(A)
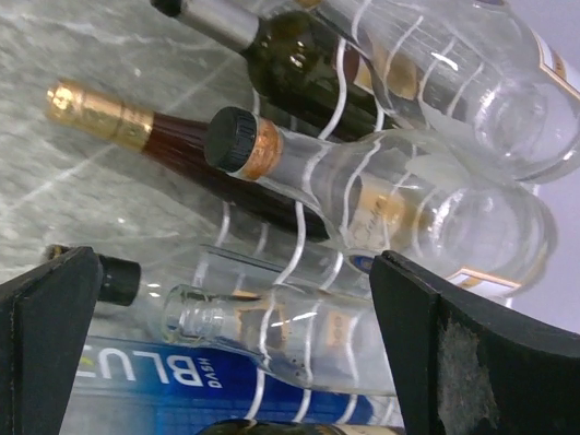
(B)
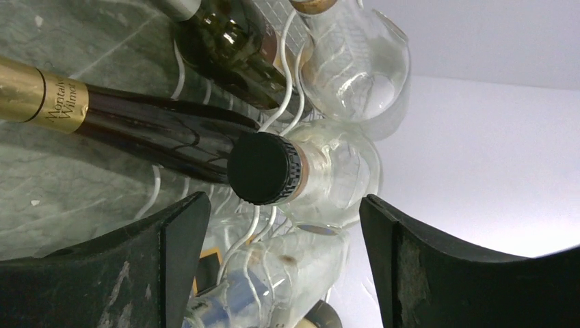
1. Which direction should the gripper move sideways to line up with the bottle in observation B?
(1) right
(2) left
2
